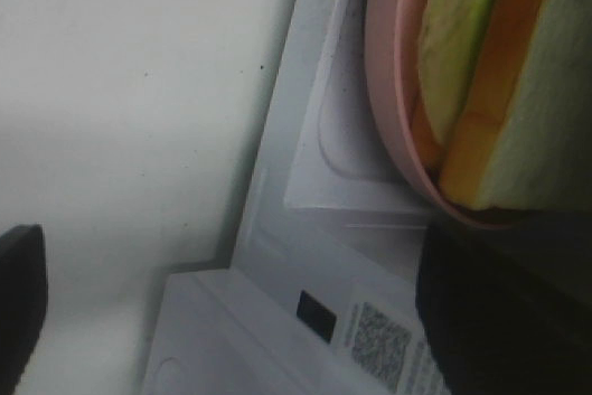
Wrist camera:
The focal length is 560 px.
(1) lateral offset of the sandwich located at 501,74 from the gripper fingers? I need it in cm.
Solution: 11.5 cm right.
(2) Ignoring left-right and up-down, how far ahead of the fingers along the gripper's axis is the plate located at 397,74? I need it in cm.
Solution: About 10.6 cm.
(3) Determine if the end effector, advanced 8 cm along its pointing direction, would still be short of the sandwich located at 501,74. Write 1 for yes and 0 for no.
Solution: 1
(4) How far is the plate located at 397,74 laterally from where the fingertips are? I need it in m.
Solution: 0.065 m right.
